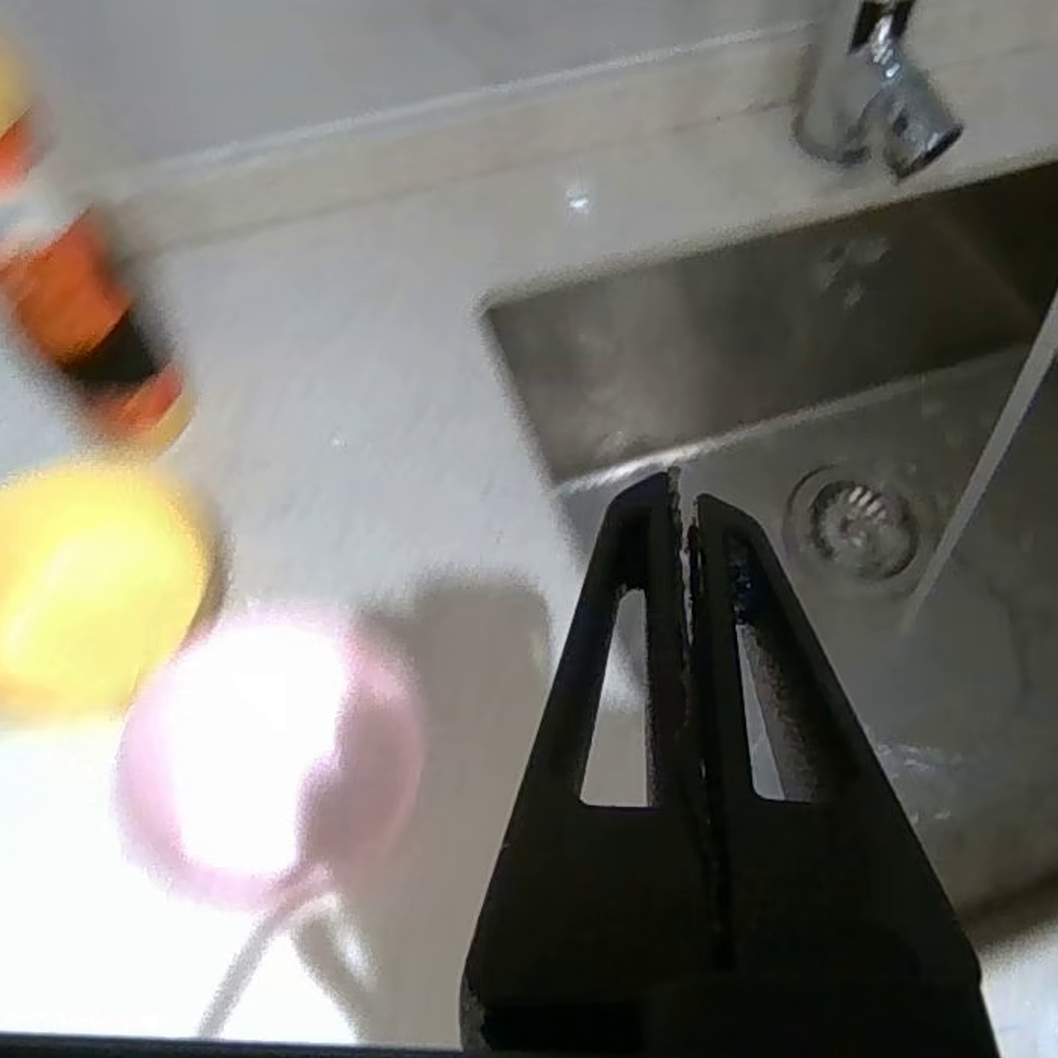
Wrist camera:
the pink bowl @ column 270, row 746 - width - 0.121 meters
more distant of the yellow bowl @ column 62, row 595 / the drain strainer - the drain strainer
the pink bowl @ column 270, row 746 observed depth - 0.436 meters
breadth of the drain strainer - 0.101 meters
